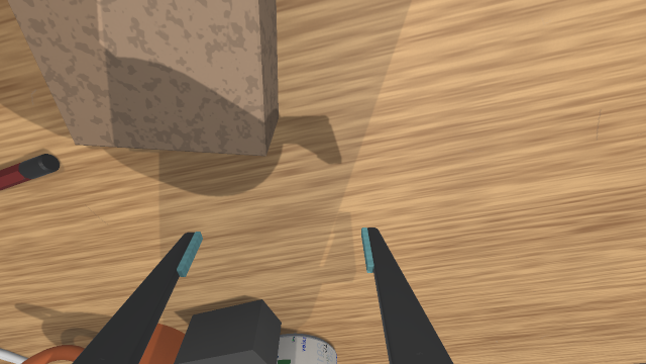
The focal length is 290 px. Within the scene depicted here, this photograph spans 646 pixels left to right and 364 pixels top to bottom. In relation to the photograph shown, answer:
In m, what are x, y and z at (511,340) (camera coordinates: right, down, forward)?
(0.165, 0.138, 0.253)

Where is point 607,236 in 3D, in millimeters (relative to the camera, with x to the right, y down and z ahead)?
(177, 34, 181)

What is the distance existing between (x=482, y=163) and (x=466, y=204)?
2.8cm

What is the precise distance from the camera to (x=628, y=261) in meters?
0.19

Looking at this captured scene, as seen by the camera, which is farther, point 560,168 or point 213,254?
point 213,254

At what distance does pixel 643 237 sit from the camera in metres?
0.18

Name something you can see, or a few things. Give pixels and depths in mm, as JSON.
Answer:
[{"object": "box", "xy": [159, 71], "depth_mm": 89}, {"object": "block", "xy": [232, 336], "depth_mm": 203}]

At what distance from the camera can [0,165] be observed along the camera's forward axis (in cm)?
15.2

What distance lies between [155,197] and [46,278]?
125 millimetres

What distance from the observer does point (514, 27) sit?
11.5 centimetres

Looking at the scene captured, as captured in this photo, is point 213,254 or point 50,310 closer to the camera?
point 213,254

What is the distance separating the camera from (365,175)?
0.15 metres

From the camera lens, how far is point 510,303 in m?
0.22

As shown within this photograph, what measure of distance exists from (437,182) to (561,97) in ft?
0.21

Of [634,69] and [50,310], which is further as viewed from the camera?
[50,310]

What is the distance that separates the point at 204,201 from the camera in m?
0.17

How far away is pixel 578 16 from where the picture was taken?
0.11m

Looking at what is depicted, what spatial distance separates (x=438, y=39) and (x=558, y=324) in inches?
10.17
